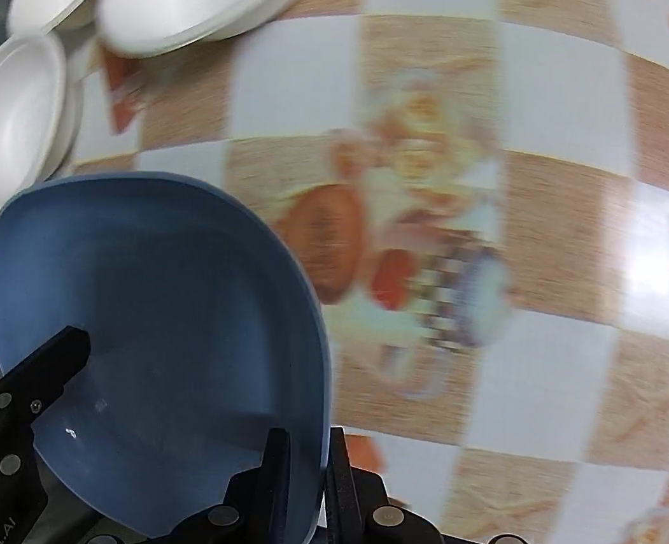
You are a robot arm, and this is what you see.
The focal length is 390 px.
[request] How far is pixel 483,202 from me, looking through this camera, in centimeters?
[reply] 22.1 cm
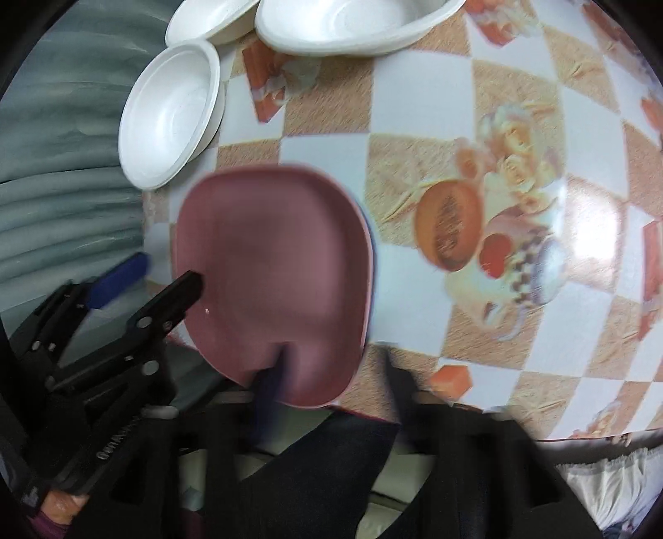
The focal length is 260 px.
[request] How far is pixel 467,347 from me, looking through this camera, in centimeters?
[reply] 16.5 cm
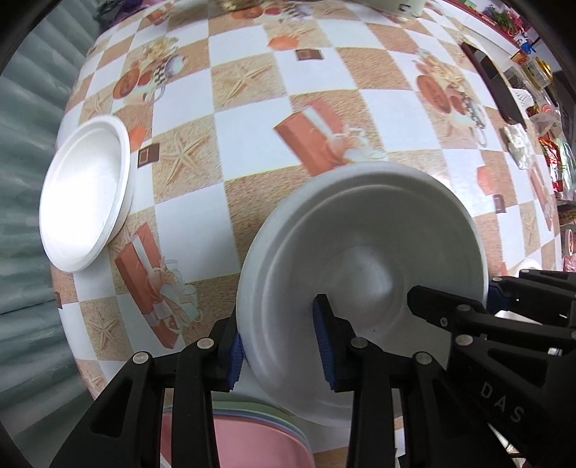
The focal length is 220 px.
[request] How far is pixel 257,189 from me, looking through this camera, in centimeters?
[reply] 15.5 cm
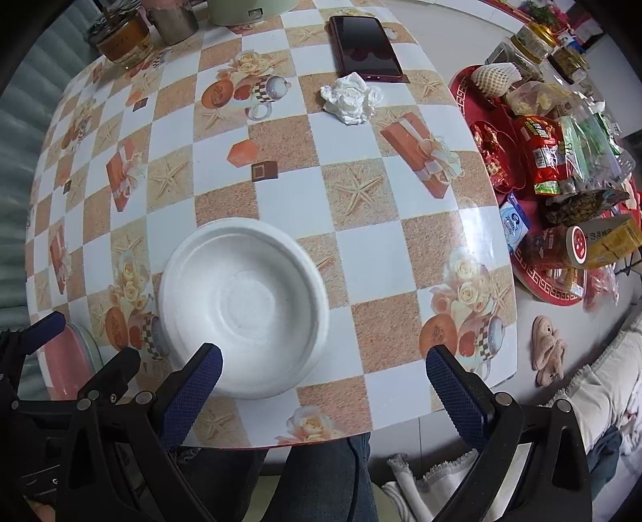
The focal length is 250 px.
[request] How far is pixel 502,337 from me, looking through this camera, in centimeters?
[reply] 20.9 cm
